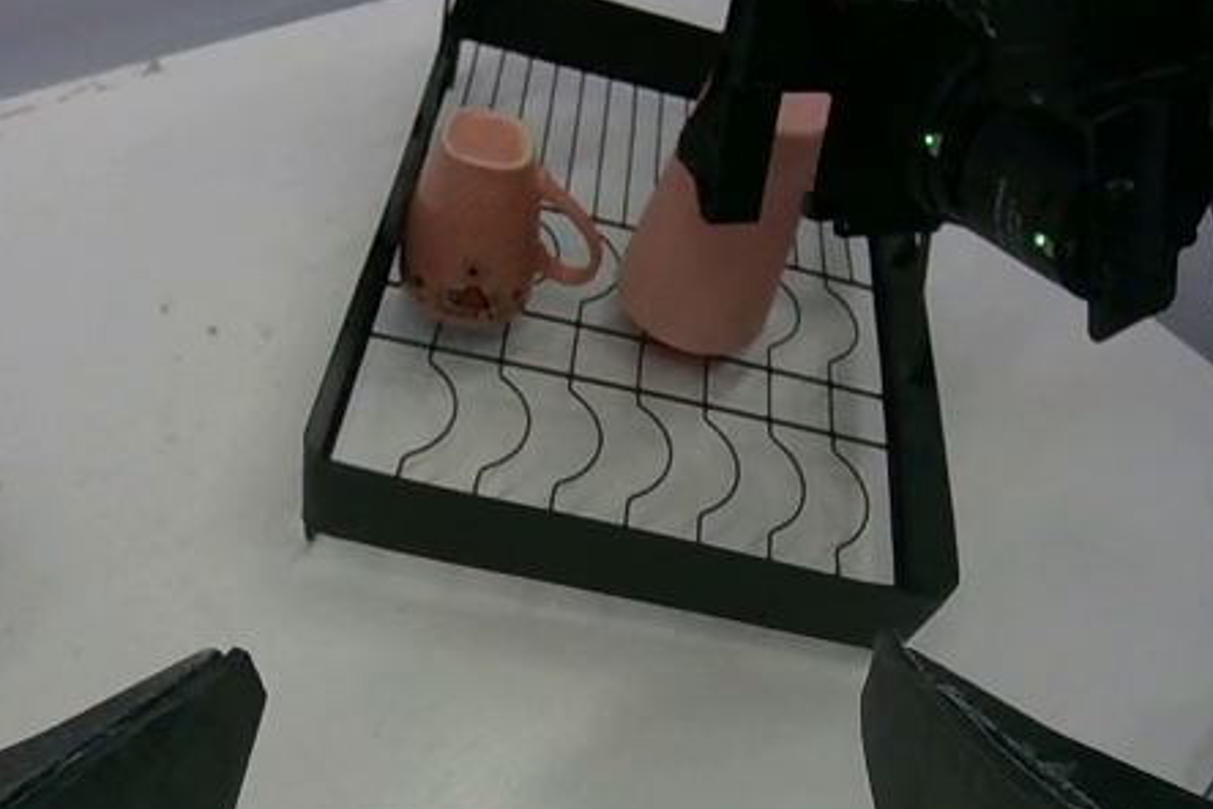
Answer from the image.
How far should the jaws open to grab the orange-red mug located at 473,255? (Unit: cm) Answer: 8.8
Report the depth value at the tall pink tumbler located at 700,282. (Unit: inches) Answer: 20.8
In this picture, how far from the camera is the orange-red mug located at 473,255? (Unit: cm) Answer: 50.3
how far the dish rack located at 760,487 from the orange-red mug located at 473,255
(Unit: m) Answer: 0.180
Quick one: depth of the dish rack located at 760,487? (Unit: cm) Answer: 53.8
